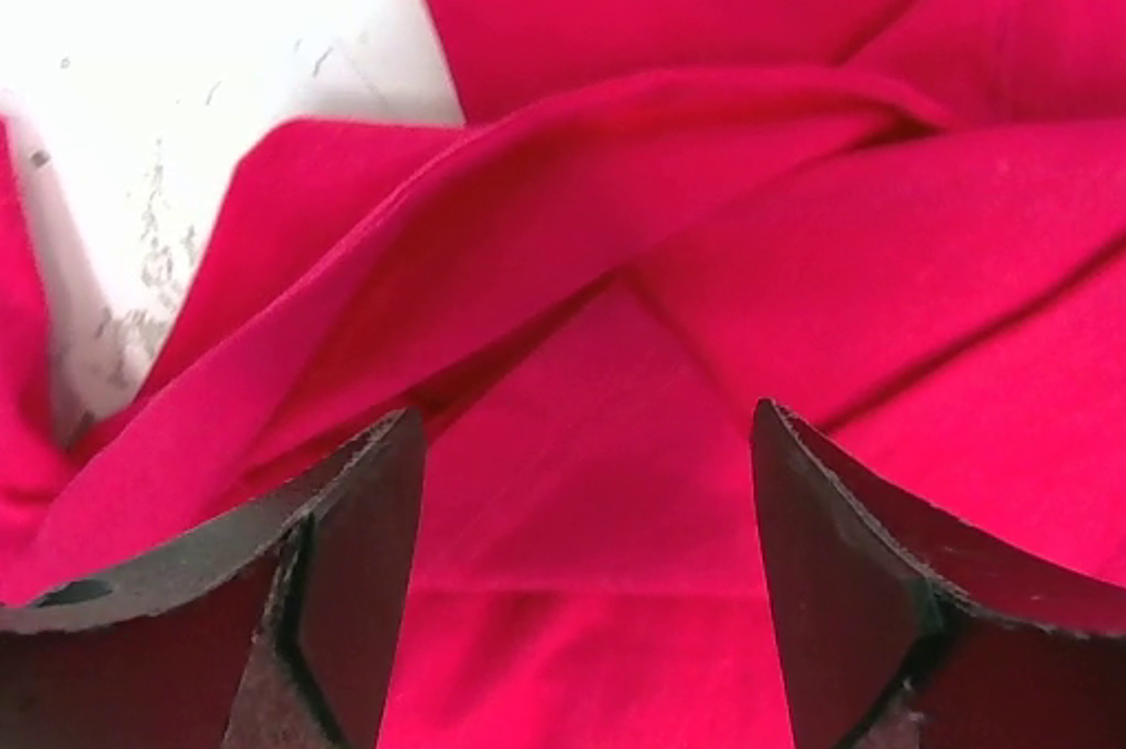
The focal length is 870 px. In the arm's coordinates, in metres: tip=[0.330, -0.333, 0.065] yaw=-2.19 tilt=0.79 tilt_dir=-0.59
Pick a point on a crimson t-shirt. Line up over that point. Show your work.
Crimson t-shirt: at (759, 120)
Spot straight below the gripper: (589, 404)
Offset right in the image: about 0.031 m
Offset up in the image: about 0.054 m
Image right, in the arm's axes = (cos(yaw), sin(yaw)) = (cos(-2.19), sin(-2.19)) = (-0.580, -0.814)
Image up, in the arm's axes = (-sin(yaw), cos(yaw)) = (0.814, -0.580)
Move = offset right * image right + offset up * image up = 0.031 * (-0.580, -0.814) + 0.054 * (0.814, -0.580) = (0.026, -0.057) m
New position = tip + move = (0.330, -0.333) + (0.026, -0.057) = (0.356, -0.390) m
Distance to move = sqrt(0.026^2 + (-0.057)^2) = 0.063 m
Lined up before the move (within 0.02 m)? 0.063 >= 0.02, so no
